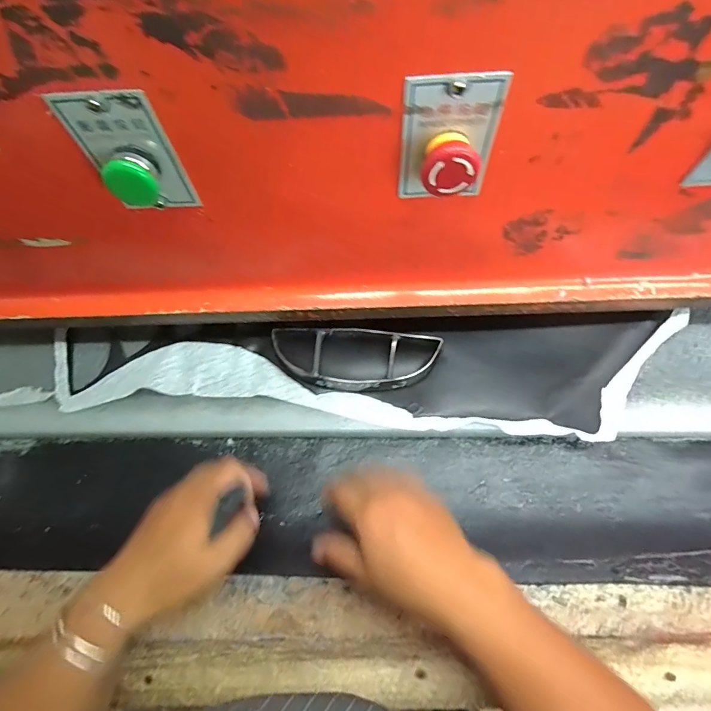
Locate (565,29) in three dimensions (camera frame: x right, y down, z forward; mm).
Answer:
(109, -170, 212)

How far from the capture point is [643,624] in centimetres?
37.5

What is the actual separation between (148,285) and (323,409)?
0.251 metres

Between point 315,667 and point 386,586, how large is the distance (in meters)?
0.133

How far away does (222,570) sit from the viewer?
30.4cm

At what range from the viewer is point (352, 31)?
0.210 meters

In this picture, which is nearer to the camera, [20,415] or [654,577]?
[654,577]

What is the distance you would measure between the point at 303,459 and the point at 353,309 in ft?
0.595

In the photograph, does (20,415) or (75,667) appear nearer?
(75,667)

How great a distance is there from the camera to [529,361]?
452 mm

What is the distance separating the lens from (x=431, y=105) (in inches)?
9.75

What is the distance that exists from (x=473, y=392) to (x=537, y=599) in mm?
206

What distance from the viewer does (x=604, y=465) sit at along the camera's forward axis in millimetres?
447

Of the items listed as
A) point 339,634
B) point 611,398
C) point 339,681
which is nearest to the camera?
point 339,681

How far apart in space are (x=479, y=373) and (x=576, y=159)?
0.231 m

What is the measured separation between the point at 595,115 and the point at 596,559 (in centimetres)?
38.7

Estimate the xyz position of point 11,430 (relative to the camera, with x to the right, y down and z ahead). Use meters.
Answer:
(-0.397, 0.087, 0.467)

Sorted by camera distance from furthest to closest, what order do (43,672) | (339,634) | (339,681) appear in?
1. (339,634)
2. (339,681)
3. (43,672)

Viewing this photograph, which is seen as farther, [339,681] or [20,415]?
[20,415]

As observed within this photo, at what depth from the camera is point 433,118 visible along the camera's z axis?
0.837ft

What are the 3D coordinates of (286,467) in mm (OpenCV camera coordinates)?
(-77, 127, 458)

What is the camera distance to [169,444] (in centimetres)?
47.5

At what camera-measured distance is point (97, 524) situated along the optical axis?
0.452 m
